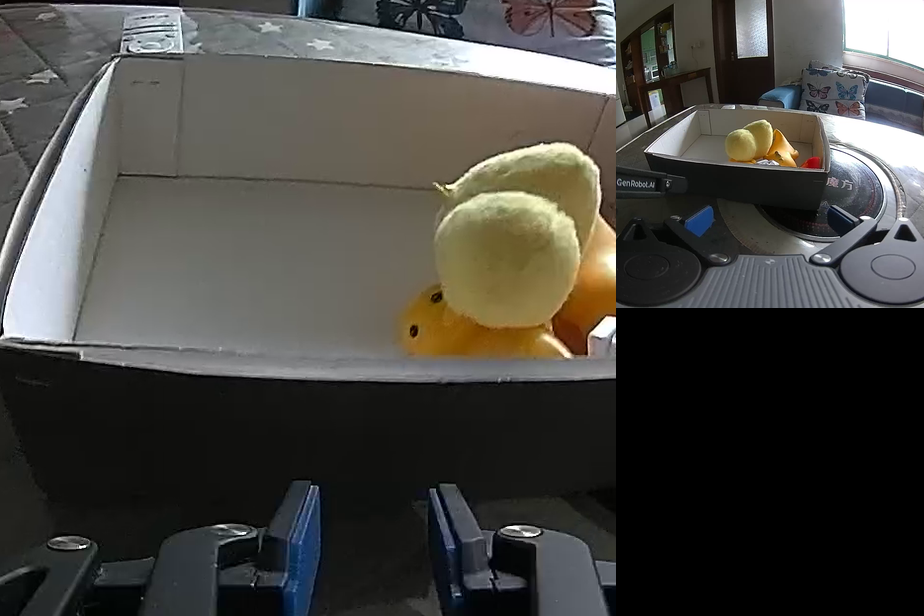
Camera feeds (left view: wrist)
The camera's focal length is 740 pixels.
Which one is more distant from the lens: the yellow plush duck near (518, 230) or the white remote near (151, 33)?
The white remote is the farther one.
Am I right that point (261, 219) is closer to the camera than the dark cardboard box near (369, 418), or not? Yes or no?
no
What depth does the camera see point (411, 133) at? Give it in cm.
Its depth is about 35.0cm.
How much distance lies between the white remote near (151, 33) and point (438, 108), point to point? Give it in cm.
Around 26.3cm, point to point.
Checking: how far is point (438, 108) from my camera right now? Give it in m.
That's 0.341m.
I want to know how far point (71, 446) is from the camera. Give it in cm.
About 20.8cm.
